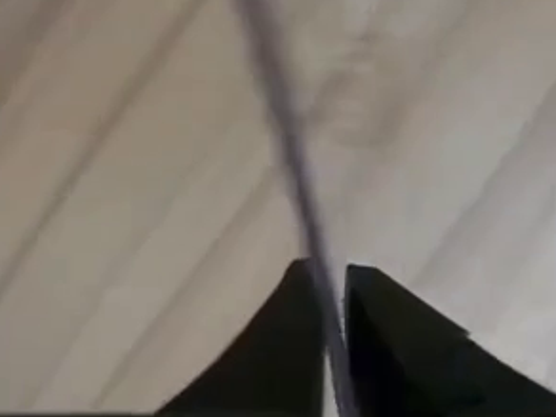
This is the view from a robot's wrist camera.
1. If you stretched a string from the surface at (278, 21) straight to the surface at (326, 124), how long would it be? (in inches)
1.2 inches
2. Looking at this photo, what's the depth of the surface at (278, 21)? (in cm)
15.1 centimeters
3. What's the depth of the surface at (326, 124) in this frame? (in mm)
163 millimeters
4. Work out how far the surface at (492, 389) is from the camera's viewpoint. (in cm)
6.4 centimeters
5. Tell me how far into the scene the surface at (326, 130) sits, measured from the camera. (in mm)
164 millimeters
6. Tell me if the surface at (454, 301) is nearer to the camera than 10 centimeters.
no
